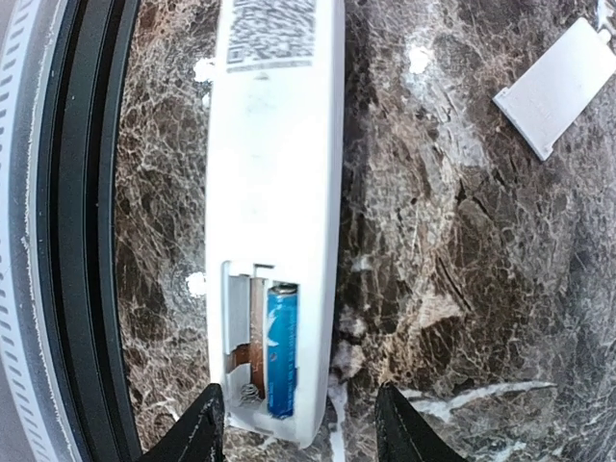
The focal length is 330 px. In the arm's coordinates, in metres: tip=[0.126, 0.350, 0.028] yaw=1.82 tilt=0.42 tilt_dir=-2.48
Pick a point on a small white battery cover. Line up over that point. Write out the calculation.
Small white battery cover: pixel (552, 93)
Where the gripper would land: (300, 399)
Offset right in the picture: about 0.087 m
Offset up in the picture: about 0.100 m
Picture right, in the arm's axes = (cos(yaw), sin(yaw)) = (cos(1.82), sin(1.82)) = (-0.247, 0.969)
Picture up, in the arm's axes = (-sin(yaw), cos(yaw)) = (-0.969, -0.247)
Move = offset right * picture right + offset up * picture up = 0.087 * (-0.247, 0.969) + 0.100 * (-0.969, -0.247) = (-0.118, 0.060) m
Target = tip + move = (0.126, 0.350) + (-0.118, 0.060) = (0.008, 0.410) m
Length of the move = sqrt((-0.118)^2 + 0.060^2) = 0.132 m
Lined up before moving (within 0.02 m)? 0.132 >= 0.02, so no
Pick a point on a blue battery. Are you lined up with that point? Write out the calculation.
Blue battery: pixel (283, 294)
Where the gripper would land: (300, 399)
Offset right in the picture: about -0.003 m
Offset up in the picture: about 0.036 m
Picture right, in the arm's axes = (cos(yaw), sin(yaw)) = (cos(1.82), sin(1.82)) = (-0.247, 0.969)
Picture up, in the arm's axes = (-sin(yaw), cos(yaw)) = (-0.969, -0.247)
Move = offset right * picture right + offset up * picture up = -0.003 * (-0.247, 0.969) + 0.036 * (-0.969, -0.247) = (-0.034, -0.012) m
Target = tip + move = (0.126, 0.350) + (-0.034, -0.012) = (0.092, 0.338) m
Length of the move = sqrt((-0.034)^2 + (-0.012)^2) = 0.036 m
Lined up (within 0.02 m)? 0.036 >= 0.02, so no
